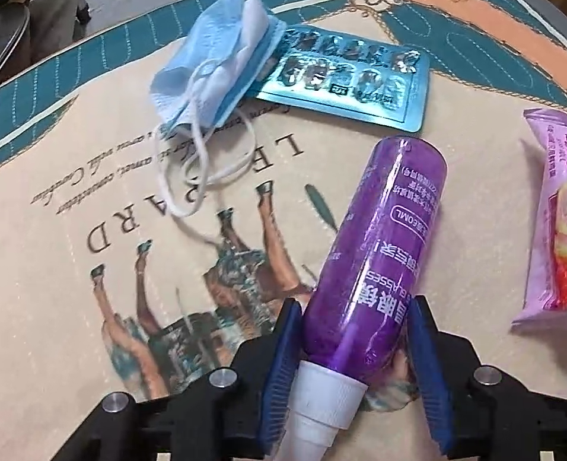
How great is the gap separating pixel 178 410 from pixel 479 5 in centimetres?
30.3

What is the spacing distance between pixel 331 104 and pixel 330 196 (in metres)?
0.047

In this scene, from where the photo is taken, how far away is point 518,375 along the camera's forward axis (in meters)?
0.113

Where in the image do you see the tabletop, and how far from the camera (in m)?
(61, 307), 0.140 m

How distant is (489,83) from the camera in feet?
0.581

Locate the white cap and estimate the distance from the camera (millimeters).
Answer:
[317,415], 97 millimeters

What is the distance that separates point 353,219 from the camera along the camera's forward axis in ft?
0.397

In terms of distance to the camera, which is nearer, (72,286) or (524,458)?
(524,458)

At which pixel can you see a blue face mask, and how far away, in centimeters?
[215,69], 15.3 centimeters

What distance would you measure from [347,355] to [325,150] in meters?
0.096

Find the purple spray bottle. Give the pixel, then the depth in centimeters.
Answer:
[378,258], 10.9 centimeters

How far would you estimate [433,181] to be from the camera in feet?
0.399

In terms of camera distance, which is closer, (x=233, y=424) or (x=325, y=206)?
(x=233, y=424)

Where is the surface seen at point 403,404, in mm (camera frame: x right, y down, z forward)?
(41, 63, 116)

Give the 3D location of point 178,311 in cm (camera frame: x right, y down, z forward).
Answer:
(-4.2, 3.1, 13.7)

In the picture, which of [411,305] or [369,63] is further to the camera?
[369,63]

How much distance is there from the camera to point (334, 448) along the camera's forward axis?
11.1 centimetres

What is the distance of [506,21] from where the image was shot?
201 millimetres

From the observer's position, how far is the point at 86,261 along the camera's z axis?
0.487 feet

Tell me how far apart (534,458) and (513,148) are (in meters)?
0.161

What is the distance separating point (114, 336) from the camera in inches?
5.28

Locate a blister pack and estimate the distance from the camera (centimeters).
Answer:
(352, 80), 17.0 centimeters
